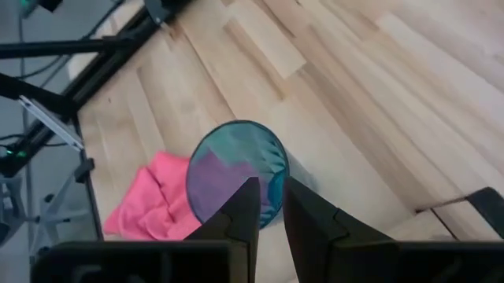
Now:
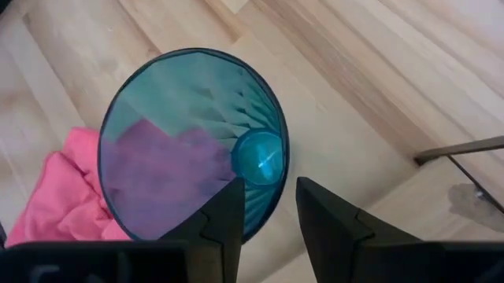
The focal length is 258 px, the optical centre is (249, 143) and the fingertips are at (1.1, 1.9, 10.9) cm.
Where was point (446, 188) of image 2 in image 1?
[428, 235]
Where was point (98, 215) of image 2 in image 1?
[166, 218]
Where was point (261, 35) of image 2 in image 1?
[302, 98]
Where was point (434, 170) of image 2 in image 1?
[423, 217]
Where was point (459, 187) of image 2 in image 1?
[439, 236]
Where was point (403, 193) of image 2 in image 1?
[394, 233]
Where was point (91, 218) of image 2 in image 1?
[161, 219]
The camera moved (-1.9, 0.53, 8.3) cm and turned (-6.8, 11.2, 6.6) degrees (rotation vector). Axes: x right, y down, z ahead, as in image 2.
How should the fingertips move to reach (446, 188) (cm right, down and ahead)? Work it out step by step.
Same point in image 1: (428, 235)
Lens distortion: small
With the camera's turn undone = (428, 235) rotated by (6.8, -11.2, -6.6) degrees = (364, 179)
Parallax in x = 364 - 446 = -82 px
Pixels from centre = 364 - 249 = 115 px
Depth = (focal length * move right - pixels from centre * move ahead) / parallax = (258 * (-1.9) - 115 * 8.3) / (-82) = (-490.2 - 954.5) / (-82) = -1444.7 / (-82) = 17.6 cm
Right of the camera: about 13.6 cm
Down from the camera: about 3.1 cm
From the fingertips = (right, down, depth) - fingertips = (13.6, 3.1, 17.6) - (1.1, 1.9, 10.9) = (12.5, 1.2, 6.7) cm
Would the fingertips close on that exact spot? no
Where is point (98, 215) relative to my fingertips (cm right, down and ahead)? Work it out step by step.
Same point in image 1: (166, 218)
Lens distortion: small
With the camera's turn undone = (166, 218) rotated by (6.8, -11.2, -6.6) degrees = (118, 203)
Parallax in x = 118 - 98 = 20 px
Pixels from centre = 118 - 249 = -131 px
Depth = (focal length * move right - pixels from centre * move ahead) / parallax = (258 * (-1.9) - (-131) * 8.3) / 20 = (-490.2 - (-1087.3)) / 20 = 597.1 / 20 = 29.9 cm
Right of the camera: about -17.7 cm
Down from the camera: about 8.5 cm
From the fingertips = (right, down, depth) - fingertips = (-17.7, 8.5, 29.9) - (1.1, 1.9, 10.9) = (-18.8, 6.6, 19.0) cm
Would the fingertips close on that exact spot? no
